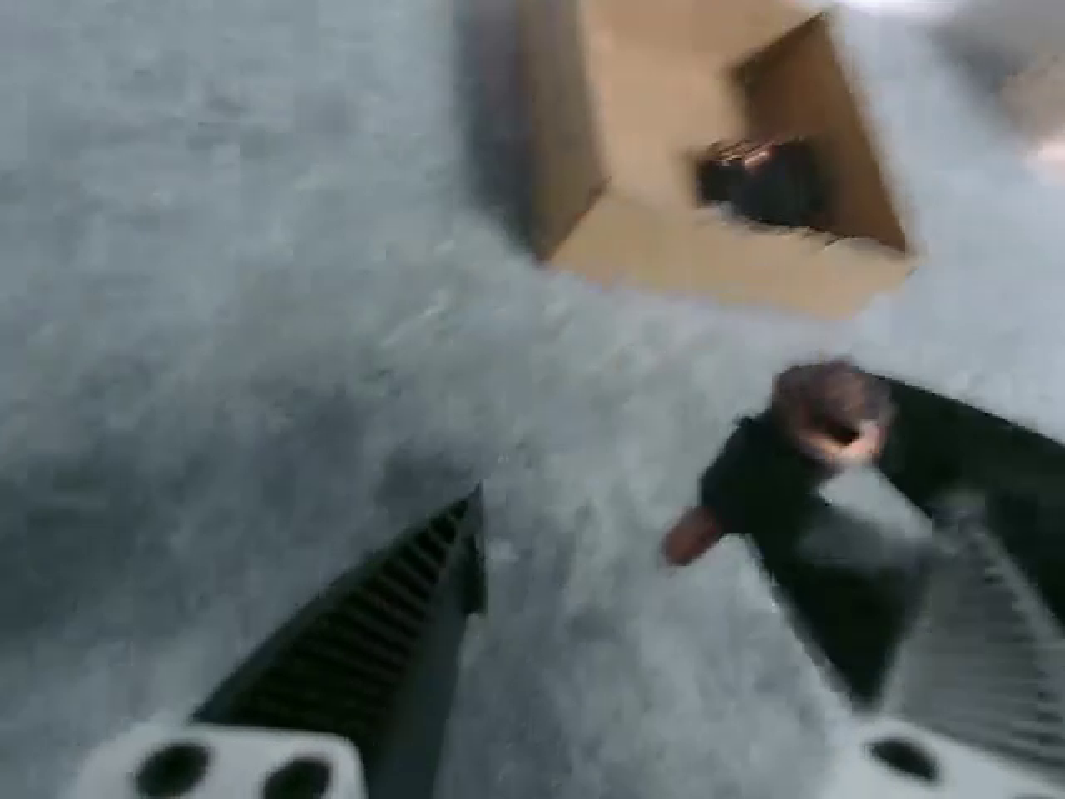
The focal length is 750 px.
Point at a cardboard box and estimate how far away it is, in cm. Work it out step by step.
Position in the image: (638, 84)
Opposite edges: (534, 158), (877, 158)
Size in pixels = 877 - 534 = 343 px
Real size ≈ 13.1 cm
Distance = focal length * real size / size in pixels = 750 * 13.1 / 343 = 28.6 cm
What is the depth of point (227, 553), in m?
0.18
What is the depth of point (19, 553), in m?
0.16
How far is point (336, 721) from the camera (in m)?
0.08
